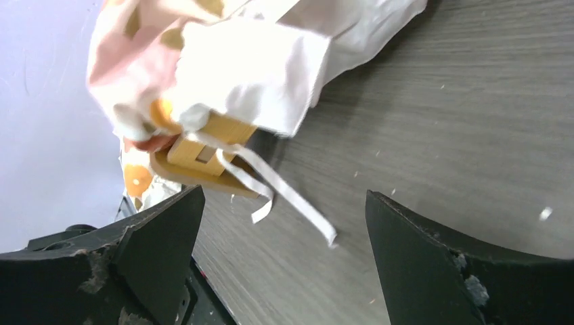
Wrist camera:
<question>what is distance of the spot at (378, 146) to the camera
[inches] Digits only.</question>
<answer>8.7</answer>
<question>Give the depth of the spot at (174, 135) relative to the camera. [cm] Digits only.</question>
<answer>22.5</answer>
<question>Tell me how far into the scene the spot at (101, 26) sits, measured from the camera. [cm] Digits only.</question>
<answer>17.8</answer>
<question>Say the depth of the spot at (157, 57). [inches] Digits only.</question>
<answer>7.1</answer>
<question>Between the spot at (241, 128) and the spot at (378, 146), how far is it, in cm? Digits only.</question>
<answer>11.3</answer>
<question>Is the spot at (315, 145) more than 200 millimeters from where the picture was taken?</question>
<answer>yes</answer>
